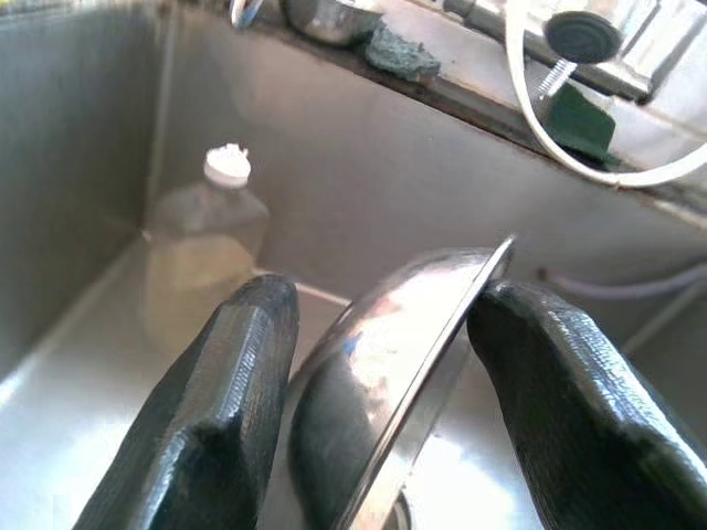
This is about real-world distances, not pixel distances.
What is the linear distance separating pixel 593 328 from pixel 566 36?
0.977ft

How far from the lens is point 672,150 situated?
40.7 cm

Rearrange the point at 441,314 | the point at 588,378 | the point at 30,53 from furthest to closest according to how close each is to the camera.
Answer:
the point at 30,53 → the point at 441,314 → the point at 588,378

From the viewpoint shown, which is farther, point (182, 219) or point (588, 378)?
point (182, 219)

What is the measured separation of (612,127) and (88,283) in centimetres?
46.9

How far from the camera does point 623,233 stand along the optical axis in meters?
0.396

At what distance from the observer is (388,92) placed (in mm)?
340

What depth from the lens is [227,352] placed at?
6.7 cm

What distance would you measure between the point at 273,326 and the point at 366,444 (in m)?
0.026

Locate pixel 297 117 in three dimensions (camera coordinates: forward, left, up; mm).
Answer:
(356, 48, 118)

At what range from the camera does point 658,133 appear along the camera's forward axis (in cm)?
39.6

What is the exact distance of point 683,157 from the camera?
411 millimetres

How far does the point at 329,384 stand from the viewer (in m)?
0.083

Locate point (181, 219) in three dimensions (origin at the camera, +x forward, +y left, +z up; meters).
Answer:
(0.294, 0.117, 0.029)

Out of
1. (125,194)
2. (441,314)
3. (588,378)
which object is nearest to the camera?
(588,378)

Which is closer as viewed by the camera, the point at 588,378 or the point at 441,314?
the point at 588,378

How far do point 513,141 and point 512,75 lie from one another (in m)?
0.055

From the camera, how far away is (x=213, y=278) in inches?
12.95

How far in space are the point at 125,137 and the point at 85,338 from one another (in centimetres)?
15.3

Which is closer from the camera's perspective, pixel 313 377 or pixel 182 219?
pixel 313 377

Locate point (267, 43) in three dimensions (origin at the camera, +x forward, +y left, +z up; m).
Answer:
(0.325, 0.066, 0.164)

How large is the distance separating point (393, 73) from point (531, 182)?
14.9cm

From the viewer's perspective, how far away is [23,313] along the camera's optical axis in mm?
273
